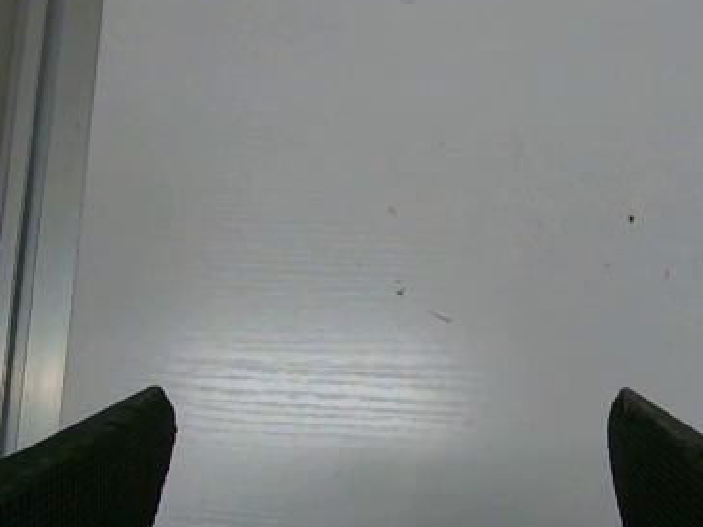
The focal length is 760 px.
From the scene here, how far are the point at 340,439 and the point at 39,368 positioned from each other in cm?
14.2

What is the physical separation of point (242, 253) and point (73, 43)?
139 millimetres

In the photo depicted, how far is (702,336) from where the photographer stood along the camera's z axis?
35.3 centimetres

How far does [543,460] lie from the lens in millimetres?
340

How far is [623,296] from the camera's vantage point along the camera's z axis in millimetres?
358

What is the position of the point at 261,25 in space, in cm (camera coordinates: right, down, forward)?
(-4.4, -11.9, 39.2)

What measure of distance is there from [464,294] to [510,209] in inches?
1.91

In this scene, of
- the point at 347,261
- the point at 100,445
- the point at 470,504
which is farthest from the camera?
the point at 347,261

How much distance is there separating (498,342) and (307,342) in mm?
91

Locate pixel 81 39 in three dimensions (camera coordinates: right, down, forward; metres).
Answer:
(-0.134, -0.111, 0.394)

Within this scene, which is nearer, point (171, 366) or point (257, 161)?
point (171, 366)

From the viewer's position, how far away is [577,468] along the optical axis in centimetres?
33.9

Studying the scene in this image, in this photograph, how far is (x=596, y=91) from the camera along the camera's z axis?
1.255ft

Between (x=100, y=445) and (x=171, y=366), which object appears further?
(x=171, y=366)

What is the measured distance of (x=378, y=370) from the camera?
35.1 centimetres

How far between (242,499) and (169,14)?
0.240 metres

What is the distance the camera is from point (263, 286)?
0.361 m

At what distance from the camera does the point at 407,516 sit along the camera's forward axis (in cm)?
33.5

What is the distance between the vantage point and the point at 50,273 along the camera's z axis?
1.201 ft

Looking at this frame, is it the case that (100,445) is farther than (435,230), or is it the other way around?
(435,230)

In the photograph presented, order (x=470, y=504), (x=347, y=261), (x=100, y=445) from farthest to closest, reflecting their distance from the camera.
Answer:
(x=347, y=261) > (x=470, y=504) > (x=100, y=445)

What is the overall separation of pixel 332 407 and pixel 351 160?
120 millimetres

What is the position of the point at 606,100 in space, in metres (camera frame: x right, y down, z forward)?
(0.130, -0.083, 0.381)
